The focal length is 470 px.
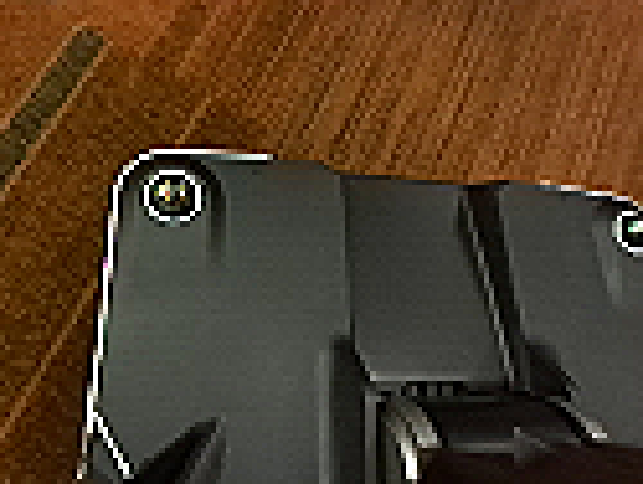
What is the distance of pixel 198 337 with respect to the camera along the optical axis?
413 millimetres

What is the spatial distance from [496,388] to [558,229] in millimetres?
199

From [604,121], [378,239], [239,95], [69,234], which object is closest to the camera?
[378,239]

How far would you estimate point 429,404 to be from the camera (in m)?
0.38

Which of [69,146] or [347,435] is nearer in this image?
[347,435]

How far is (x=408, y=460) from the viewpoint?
342 millimetres

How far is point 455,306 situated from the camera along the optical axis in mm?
522

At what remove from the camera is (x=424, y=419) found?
0.36 meters

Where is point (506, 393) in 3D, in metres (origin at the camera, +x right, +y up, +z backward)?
(0.191, -0.158, -0.499)

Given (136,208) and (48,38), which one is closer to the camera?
(136,208)

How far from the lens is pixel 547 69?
980mm

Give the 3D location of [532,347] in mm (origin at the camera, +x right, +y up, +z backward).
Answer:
(222, -112, -510)

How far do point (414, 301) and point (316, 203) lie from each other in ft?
0.49

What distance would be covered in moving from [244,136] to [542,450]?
2.113 ft

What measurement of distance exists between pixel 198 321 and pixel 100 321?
0.271 feet

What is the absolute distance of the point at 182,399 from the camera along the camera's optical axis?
39.7cm

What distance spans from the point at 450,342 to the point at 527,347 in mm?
80

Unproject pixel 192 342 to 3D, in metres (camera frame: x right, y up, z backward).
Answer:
(-0.115, -0.090, -0.411)

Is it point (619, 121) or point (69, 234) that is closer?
point (69, 234)

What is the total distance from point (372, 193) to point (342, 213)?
5.4cm

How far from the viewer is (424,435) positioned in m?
0.35

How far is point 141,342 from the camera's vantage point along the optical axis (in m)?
0.40

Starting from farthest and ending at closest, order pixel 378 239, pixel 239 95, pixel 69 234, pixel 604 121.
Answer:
pixel 604 121 → pixel 239 95 → pixel 69 234 → pixel 378 239
